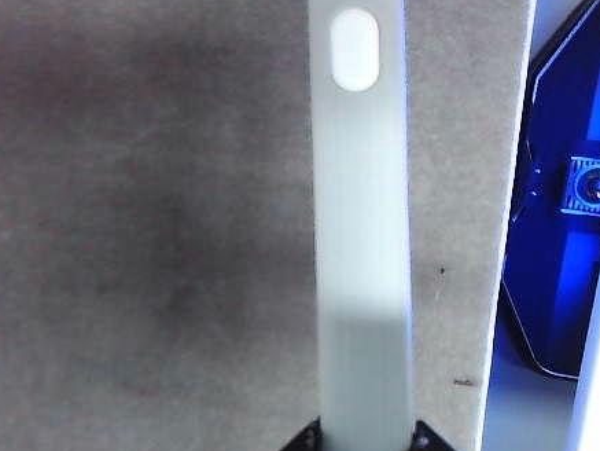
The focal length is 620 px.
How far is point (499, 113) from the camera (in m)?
0.24
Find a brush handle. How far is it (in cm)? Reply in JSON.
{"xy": [363, 274], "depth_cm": 11.4}
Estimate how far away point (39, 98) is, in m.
0.26
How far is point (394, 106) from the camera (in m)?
0.11
